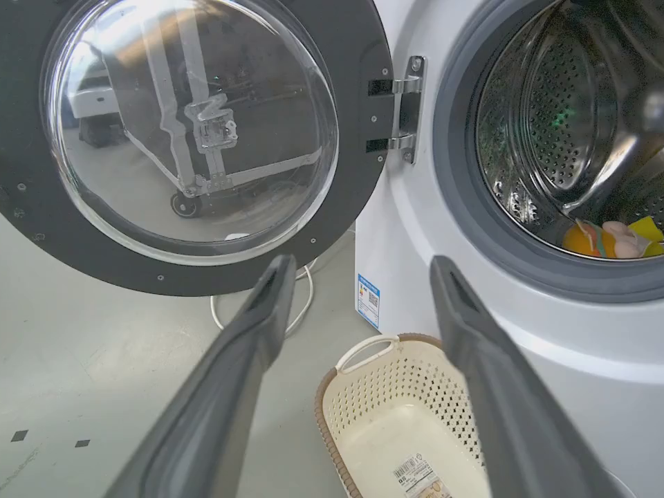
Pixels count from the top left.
Give the 3D distance separating the spot at pixel 327,61 and the spot at pixel 287,218. Answer in a sentence. Answer: The distance separating the spot at pixel 327,61 and the spot at pixel 287,218 is roughly 18.2 cm.
Which is closer: the spot at pixel 41,348, the spot at pixel 44,301? Answer in a sentence. Answer: Between the spot at pixel 44,301 and the spot at pixel 41,348, the nearer to the camera turns out to be the spot at pixel 41,348.
Guess how far the spot at pixel 616,108 is from the lens. Answer in a sentence. Answer: The camera is separated from the spot at pixel 616,108 by 54.9 cm.
